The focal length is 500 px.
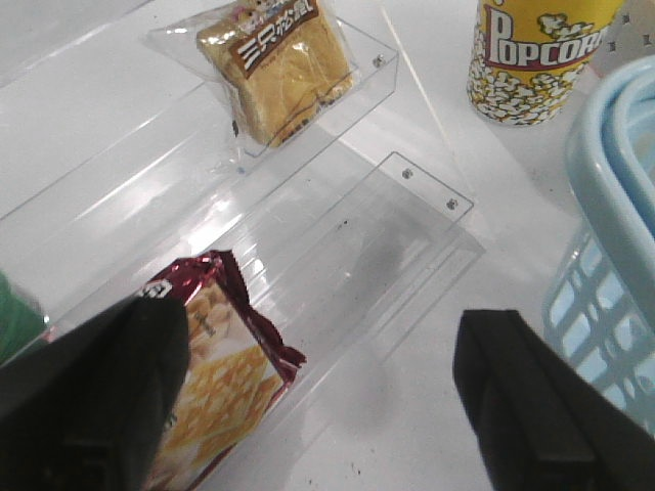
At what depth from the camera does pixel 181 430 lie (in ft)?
0.863

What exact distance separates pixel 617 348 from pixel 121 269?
335mm

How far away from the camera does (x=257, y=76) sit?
27.0 centimetres

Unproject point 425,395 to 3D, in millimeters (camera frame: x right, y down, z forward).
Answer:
(64, 114, 332)

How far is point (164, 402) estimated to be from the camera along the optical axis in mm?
91

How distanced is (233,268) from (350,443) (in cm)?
14.5

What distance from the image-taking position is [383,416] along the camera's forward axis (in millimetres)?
326

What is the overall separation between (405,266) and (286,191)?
0.120m

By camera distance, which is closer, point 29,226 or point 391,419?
point 391,419

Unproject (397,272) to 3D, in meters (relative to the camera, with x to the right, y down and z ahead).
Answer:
(0.052, 0.038, 0.380)

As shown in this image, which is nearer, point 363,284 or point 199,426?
point 199,426

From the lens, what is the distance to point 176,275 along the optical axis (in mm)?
248

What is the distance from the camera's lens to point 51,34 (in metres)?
0.559

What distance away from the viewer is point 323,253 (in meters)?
0.391

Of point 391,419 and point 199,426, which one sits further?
point 391,419

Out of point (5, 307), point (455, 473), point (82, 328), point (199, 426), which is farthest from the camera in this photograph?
point (455, 473)

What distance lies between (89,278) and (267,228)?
141 mm

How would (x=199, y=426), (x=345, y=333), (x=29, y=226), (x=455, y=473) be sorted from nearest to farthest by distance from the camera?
(x=199, y=426), (x=455, y=473), (x=345, y=333), (x=29, y=226)

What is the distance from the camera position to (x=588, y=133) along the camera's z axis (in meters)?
0.204

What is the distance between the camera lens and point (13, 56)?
541 millimetres

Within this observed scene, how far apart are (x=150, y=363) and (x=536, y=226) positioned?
0.363 meters

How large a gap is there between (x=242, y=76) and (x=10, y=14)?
0.482 metres

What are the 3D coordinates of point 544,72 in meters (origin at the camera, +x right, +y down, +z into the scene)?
(0.167, -0.116, 0.390)
